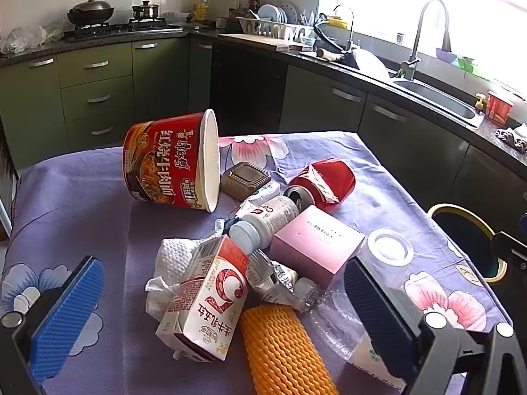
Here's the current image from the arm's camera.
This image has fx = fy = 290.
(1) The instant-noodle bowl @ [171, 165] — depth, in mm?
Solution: Approximately 328 mm.
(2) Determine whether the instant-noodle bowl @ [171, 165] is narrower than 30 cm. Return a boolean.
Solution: True
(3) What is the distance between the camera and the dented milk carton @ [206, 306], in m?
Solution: Roughly 0.223 m.
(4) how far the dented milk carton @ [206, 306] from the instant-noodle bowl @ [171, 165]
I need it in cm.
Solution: My estimate is 16.7 cm.
